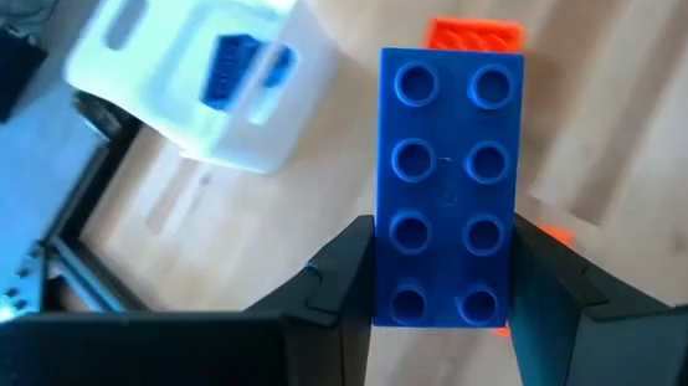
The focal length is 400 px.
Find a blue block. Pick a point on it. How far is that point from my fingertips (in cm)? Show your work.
Where the fingertips would meet: pixel (437, 236), depth ≈ 11.0 cm
Blue block: pixel (450, 175), depth ≈ 8.9 cm
Forward = object depth − fingertip depth = 8.9 − 11.0 = -2.1 cm
Right of the fingertips ≈ 0.1 cm
Down from the fingertips ≈ -1.7 cm
Distance = √(forward² + right² + down²) = √((-2.1)² + 0.1² + (-1.7)²) = 2.7 cm
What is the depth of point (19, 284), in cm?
36.7
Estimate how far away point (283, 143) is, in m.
0.314
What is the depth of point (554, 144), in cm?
25.5
